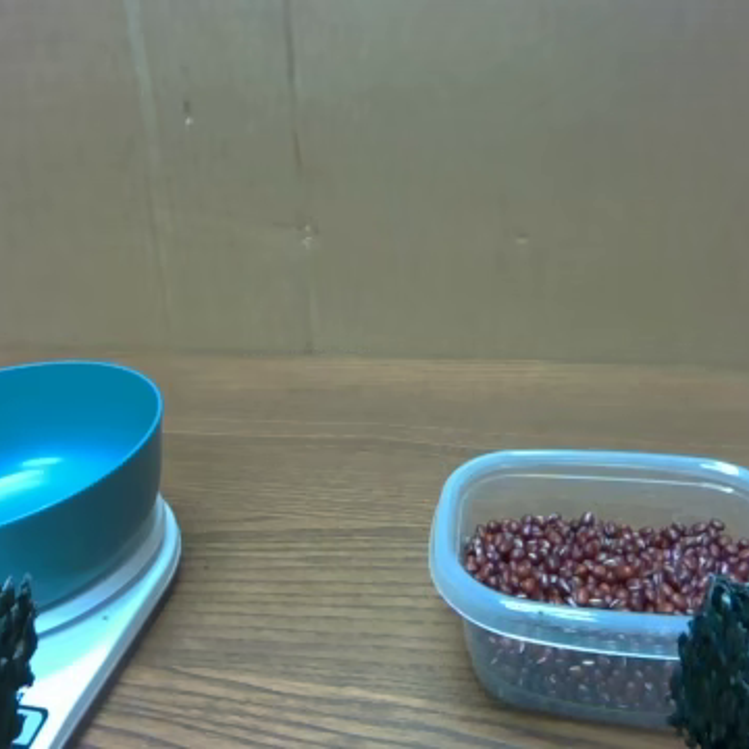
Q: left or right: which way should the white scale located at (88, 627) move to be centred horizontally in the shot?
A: right
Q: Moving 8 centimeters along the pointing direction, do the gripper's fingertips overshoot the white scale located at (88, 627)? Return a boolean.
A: false
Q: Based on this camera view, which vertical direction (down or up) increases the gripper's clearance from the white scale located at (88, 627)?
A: up
